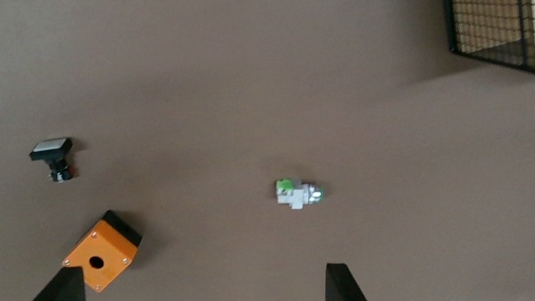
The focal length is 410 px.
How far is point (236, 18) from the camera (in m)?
0.540
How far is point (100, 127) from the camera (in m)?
0.593
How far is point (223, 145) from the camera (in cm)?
59.3
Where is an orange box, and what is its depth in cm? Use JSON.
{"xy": [104, 252], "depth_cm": 58.1}
